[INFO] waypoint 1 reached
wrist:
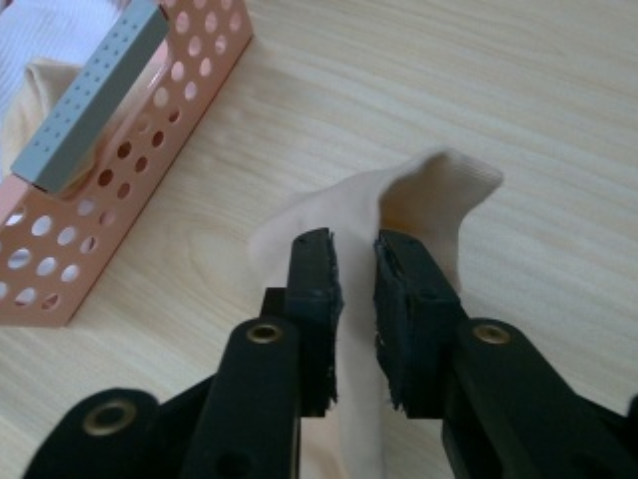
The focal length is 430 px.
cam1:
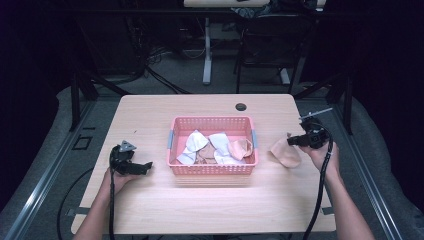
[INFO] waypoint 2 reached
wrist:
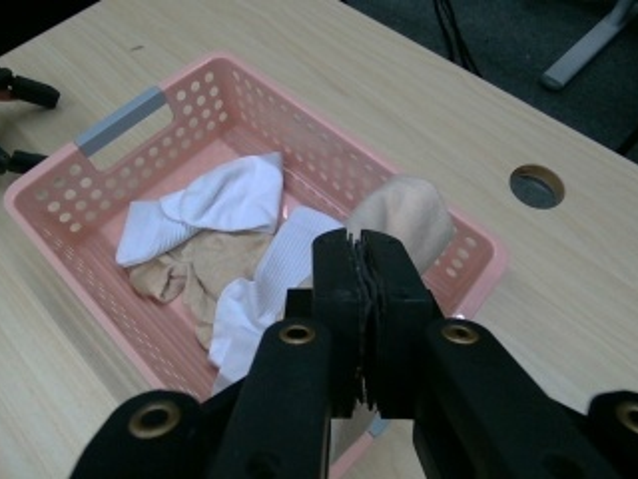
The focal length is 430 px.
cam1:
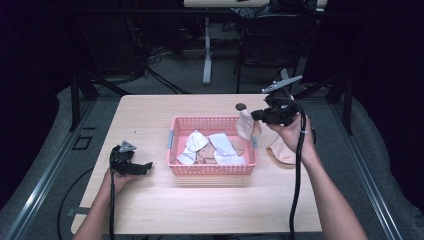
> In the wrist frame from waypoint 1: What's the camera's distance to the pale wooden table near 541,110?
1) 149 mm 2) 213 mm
2
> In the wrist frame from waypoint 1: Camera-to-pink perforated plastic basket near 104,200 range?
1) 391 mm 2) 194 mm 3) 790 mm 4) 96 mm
2
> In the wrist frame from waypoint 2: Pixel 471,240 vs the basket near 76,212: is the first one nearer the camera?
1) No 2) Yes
2
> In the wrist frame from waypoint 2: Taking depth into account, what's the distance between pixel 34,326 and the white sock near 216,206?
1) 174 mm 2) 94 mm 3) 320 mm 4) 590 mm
1
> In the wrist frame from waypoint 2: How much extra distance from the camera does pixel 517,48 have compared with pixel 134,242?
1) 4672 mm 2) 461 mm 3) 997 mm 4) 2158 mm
3
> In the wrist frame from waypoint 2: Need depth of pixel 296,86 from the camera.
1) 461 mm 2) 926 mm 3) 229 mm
1
